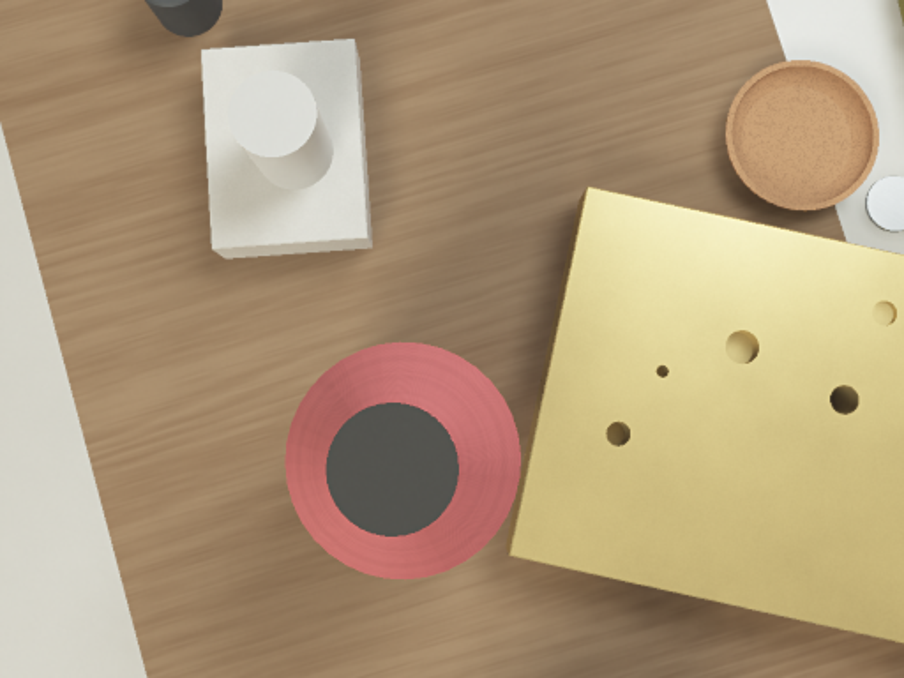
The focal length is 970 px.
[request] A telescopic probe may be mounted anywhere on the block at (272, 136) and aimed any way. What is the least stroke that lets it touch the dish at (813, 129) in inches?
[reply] 6 in.
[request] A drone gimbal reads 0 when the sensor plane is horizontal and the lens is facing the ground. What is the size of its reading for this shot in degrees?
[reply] 5 degrees.
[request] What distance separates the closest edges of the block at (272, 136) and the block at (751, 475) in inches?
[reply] 3 in.
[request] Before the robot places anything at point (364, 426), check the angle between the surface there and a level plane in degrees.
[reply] 0 degrees.
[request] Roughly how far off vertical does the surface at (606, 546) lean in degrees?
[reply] 90 degrees.
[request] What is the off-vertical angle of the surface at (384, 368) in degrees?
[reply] 32 degrees.
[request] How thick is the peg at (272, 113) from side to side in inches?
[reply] 1 in.
